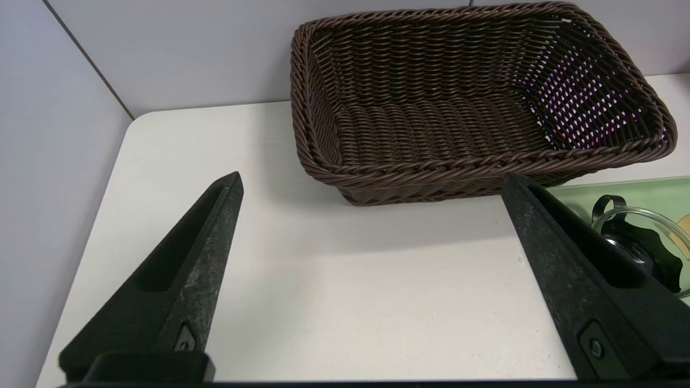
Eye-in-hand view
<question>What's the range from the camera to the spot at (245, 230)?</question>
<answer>34 centimetres.</answer>
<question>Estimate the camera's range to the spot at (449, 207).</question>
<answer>34 centimetres.</answer>
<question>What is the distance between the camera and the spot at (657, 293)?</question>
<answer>7 centimetres.</answer>
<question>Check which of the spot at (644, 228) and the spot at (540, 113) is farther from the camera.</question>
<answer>The spot at (540, 113).</answer>
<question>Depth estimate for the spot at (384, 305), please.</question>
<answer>30 centimetres.</answer>
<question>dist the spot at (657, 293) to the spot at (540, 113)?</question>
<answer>37 centimetres.</answer>
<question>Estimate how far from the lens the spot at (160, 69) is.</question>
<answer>39 centimetres.</answer>
